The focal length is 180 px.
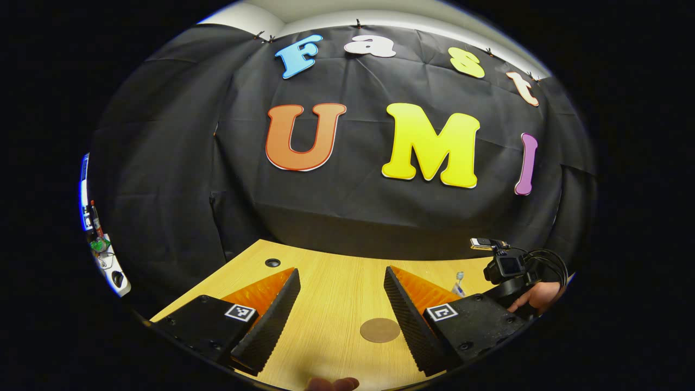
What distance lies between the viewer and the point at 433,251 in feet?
1.91

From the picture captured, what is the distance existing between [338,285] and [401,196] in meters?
0.37

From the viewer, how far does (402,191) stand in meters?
0.53

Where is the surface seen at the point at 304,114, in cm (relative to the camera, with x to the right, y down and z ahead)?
(-14.4, -33.6, 51.0)

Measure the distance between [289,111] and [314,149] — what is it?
0.20m

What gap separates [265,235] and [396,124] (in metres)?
0.68

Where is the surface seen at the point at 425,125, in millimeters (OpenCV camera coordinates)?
(249, -274, 461)

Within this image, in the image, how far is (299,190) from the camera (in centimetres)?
56.3

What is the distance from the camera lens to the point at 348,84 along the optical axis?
1.557 feet

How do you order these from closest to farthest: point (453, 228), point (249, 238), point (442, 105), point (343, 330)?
point (343, 330) < point (442, 105) < point (453, 228) < point (249, 238)

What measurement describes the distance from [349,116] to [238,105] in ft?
1.50

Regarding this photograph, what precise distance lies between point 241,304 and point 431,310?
0.10m

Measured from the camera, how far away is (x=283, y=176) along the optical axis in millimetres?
558

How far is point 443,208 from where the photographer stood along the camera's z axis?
531 millimetres

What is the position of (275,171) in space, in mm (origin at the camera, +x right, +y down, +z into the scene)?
(-247, -121, 558)

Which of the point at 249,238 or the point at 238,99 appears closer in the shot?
the point at 238,99

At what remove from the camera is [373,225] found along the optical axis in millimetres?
569

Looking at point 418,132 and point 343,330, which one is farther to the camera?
point 418,132

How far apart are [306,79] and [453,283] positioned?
3.201 ft

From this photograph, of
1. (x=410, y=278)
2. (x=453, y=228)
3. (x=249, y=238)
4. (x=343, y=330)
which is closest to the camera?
(x=410, y=278)

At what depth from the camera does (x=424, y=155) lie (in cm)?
48.7

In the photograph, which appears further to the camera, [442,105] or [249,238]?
[249,238]

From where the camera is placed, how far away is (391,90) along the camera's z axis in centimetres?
45.4
